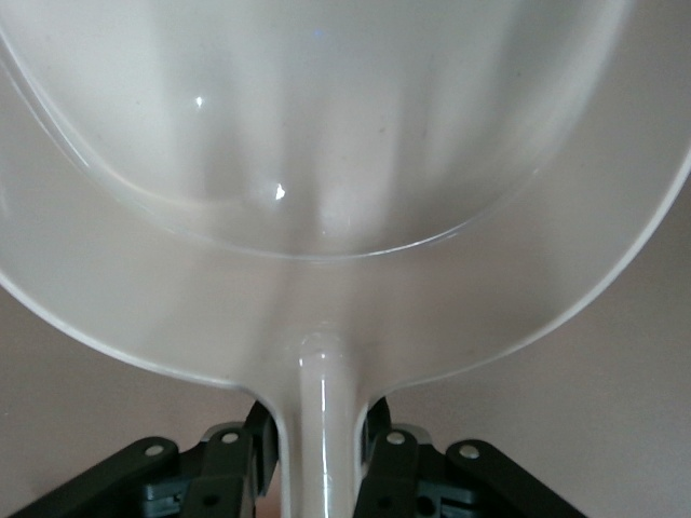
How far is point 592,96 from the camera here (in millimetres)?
142

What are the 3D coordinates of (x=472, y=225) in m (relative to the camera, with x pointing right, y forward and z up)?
(0.049, 0.167, 0.015)

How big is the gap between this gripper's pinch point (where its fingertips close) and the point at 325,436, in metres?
0.037

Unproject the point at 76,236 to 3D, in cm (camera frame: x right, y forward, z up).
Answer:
(-8.8, 13.3, 0.9)

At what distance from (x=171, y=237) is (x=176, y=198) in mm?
16

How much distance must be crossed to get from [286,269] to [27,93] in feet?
0.340

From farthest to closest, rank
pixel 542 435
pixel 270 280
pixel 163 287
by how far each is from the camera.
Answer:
pixel 542 435, pixel 270 280, pixel 163 287

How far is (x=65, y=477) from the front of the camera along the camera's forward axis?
0.253 meters

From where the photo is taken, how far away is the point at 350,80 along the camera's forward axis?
0.143 meters

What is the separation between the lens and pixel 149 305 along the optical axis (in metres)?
0.136

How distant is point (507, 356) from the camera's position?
0.212 m

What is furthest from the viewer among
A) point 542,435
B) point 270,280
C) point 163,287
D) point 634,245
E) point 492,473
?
point 542,435

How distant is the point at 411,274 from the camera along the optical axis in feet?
0.541

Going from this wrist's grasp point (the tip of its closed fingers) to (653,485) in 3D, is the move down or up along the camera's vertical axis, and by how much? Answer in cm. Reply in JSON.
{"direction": "down", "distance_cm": 8.3}

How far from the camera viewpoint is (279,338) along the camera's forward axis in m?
0.147

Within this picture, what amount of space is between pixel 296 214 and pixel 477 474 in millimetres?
110

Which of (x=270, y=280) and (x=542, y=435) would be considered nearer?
(x=270, y=280)

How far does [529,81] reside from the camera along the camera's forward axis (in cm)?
14.4

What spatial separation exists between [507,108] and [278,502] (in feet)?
0.792

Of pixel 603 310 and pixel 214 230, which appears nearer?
pixel 214 230

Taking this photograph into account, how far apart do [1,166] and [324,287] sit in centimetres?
10.8

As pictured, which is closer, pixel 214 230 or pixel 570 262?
pixel 570 262

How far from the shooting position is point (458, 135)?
15.3 centimetres

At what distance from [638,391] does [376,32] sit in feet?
0.747

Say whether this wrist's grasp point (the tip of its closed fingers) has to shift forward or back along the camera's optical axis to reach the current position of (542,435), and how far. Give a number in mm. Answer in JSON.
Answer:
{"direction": "forward", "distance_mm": 81}

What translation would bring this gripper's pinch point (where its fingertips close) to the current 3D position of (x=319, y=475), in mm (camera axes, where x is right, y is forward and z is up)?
(1, -40, -1)

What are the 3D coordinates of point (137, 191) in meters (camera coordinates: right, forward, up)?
(-0.080, 0.157, 0.027)
